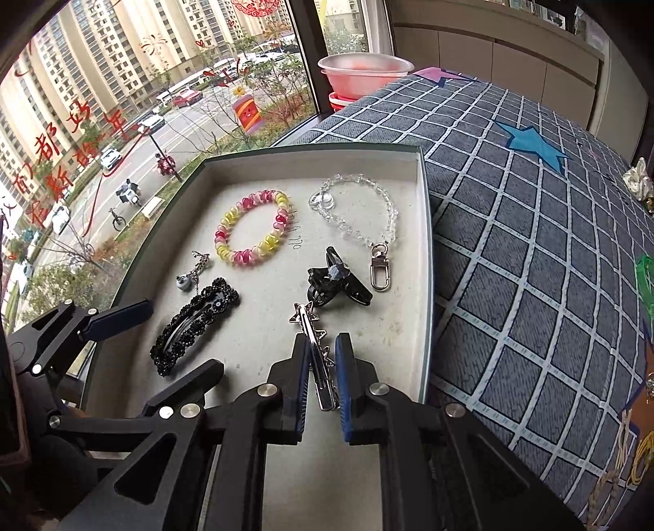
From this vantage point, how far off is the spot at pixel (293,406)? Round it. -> 7 cm
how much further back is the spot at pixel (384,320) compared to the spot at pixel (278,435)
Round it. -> 7 cm
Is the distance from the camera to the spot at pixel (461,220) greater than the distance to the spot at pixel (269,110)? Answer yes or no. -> no
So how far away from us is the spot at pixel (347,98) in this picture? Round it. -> 83 cm
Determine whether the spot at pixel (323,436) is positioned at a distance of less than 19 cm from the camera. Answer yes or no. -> yes
